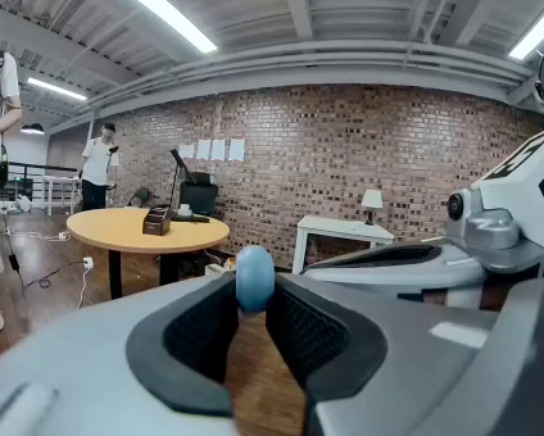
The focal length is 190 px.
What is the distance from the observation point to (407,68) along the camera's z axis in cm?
172.1

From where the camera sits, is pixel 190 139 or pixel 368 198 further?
pixel 190 139

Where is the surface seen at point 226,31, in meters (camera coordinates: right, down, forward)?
(-0.529, -2.346, 1.704)

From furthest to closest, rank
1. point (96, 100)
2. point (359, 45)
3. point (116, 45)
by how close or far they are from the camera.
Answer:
point (96, 100) > point (116, 45) > point (359, 45)

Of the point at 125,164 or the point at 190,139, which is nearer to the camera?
the point at 190,139

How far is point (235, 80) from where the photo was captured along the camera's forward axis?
2.315 metres

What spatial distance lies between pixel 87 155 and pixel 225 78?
236.2 cm

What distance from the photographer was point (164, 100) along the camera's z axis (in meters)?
2.701

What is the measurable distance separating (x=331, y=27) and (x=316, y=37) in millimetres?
236

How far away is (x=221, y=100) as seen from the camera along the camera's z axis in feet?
7.937

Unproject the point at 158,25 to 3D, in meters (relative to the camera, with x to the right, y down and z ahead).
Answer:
(-1.304, -2.228, 1.325)

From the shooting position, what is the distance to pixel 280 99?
86.57 inches

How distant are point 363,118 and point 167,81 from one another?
2.948 metres

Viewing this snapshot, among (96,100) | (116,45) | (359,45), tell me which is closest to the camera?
(359,45)

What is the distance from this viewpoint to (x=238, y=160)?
2450 mm

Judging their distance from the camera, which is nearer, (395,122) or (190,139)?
(395,122)

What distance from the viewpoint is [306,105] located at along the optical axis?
2130mm

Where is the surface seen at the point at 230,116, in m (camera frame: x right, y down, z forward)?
(-0.571, -1.422, 2.407)

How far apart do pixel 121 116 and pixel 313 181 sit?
4.268 meters

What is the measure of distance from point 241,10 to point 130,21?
1262 millimetres

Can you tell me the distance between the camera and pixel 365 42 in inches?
54.30

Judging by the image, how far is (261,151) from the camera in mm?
2353

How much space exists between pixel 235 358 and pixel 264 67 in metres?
2.909
